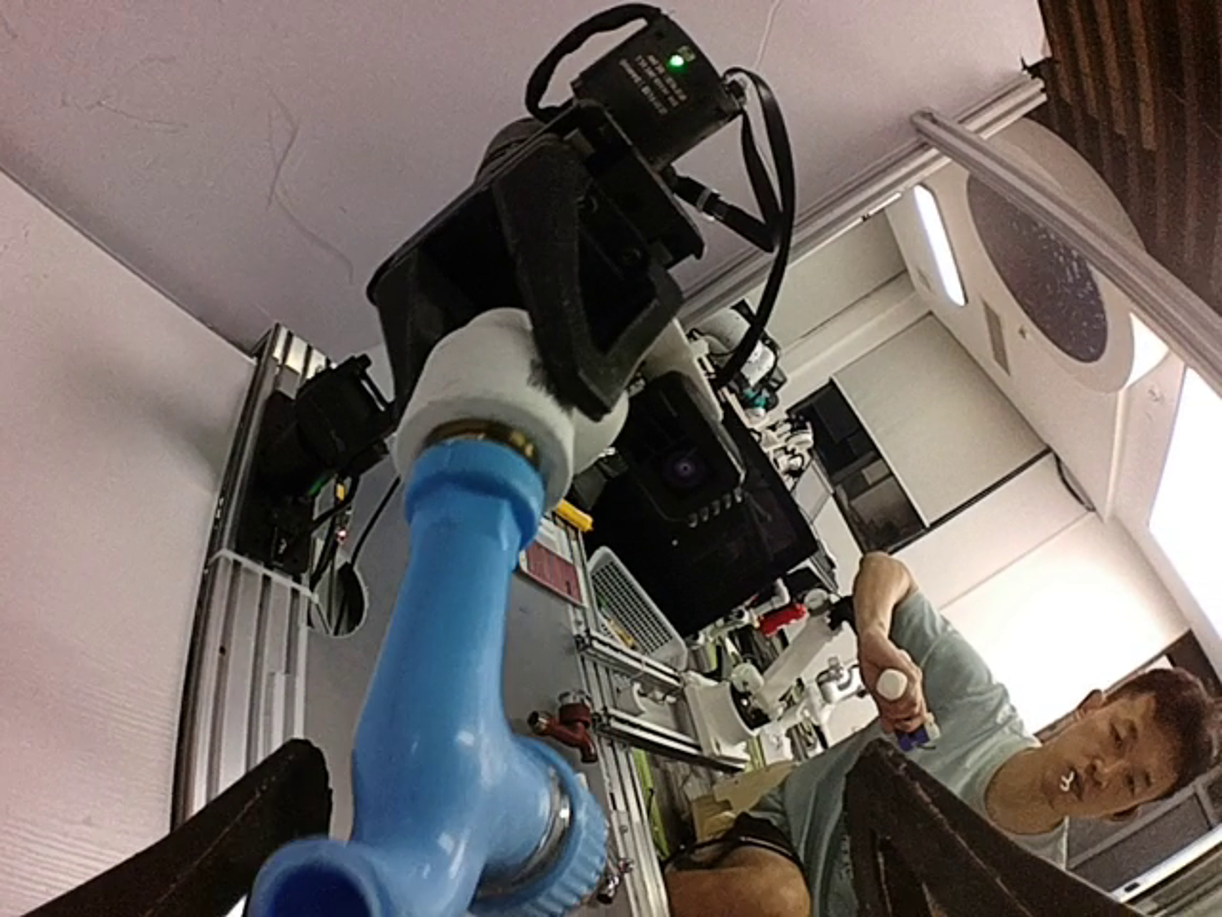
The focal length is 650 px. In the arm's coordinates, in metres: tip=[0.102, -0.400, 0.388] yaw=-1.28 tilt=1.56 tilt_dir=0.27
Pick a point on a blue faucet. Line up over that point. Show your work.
Blue faucet: pixel (478, 820)
Spot straight below the gripper: (548, 795)
Error right in the picture ≈ -0.018 m
Error up in the picture ≈ -0.015 m
Picture right, in the arm's axes = (cos(yaw), sin(yaw)) = (cos(-1.28), sin(-1.28)) = (0.287, -0.958)
Picture up, in the arm's axes = (-sin(yaw), cos(yaw)) = (0.958, 0.287)
Move = error right × picture right + error up × picture up = -0.018 × (0.287, -0.958) + (-0.015) × (0.958, 0.287) = (-0.020, 0.013) m
New position = tip + move = (0.102, -0.400) + (-0.020, 0.013) = (0.082, -0.387) m
Length of the move = √((-0.020)² + 0.013²) = 0.024 m
Lined up before the move (within 0.02 m)? 0.024 ≥ 0.02, so no
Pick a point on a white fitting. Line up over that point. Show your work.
White fitting: pixel (482, 373)
Spot straight below the gripper: (548, 795)
Error right in the picture ≈ -0.049 m
Error up in the picture ≈ 0.057 m
Picture right, in the arm's axes = (cos(yaw), sin(yaw)) = (cos(-1.28), sin(-1.28)) = (0.287, -0.958)
Picture up, in the arm's axes = (-sin(yaw), cos(yaw)) = (0.958, 0.287)
Move = error right × picture right + error up × picture up = -0.049 × (0.287, -0.958) + 0.057 × (0.958, 0.287) = (0.041, 0.063) m
New position = tip + move = (0.102, -0.400) + (0.041, 0.063) = (0.143, -0.337) m
Length of the move = √(0.041² + 0.063²) = 0.075 m
Lined up before the move (within 0.02 m)? 0.075 ≥ 0.02, so no
